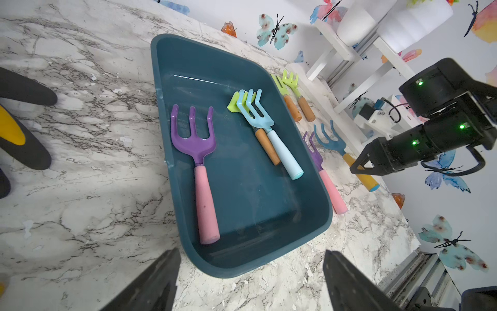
distance left right from fingers to the light blue handle located at (289, 161)?
=> 7.2 centimeters right
Along the approach direction, how far is the light blue handle located at (289, 161) past the fingertips?
=> 23.0 centimeters
